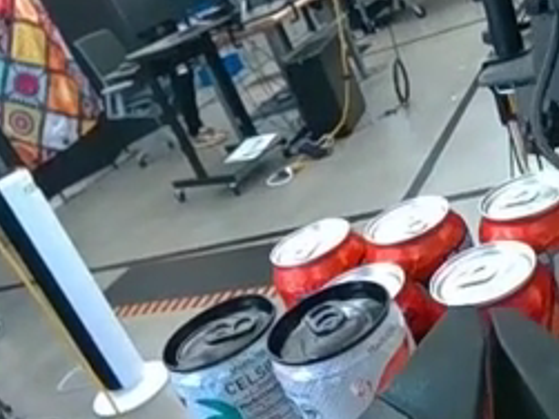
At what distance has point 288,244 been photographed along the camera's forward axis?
474mm

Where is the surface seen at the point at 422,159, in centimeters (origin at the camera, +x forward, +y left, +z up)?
(361.1, -72.6, 25.6)

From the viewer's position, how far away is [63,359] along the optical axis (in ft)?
10.97

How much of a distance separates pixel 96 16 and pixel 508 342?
18.637ft

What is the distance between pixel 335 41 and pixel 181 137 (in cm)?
112.1

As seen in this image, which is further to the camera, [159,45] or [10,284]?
[10,284]

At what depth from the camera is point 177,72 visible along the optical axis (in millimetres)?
4445

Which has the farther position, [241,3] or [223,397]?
[241,3]

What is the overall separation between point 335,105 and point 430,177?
3.954 ft

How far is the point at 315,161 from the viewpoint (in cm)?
426.6

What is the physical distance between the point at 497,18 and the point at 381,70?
169.88 inches

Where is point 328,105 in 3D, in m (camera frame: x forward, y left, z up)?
(4.461, -0.311, 0.636)

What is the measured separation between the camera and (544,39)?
409mm

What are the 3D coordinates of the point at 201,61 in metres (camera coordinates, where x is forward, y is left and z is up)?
(4.591, 0.455, 0.908)

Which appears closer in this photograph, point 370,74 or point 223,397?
point 223,397

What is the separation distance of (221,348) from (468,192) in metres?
2.90

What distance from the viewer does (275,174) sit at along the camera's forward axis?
14.308 ft

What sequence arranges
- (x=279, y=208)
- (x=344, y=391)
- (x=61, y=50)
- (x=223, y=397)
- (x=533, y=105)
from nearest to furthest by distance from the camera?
(x=344, y=391) → (x=223, y=397) → (x=533, y=105) → (x=279, y=208) → (x=61, y=50)

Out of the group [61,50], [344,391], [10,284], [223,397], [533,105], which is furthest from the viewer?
[61,50]

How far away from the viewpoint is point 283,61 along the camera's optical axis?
4.46 meters

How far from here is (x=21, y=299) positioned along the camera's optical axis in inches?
166.90

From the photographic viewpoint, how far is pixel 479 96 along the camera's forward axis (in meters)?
4.11

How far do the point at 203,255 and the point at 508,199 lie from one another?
3343 millimetres
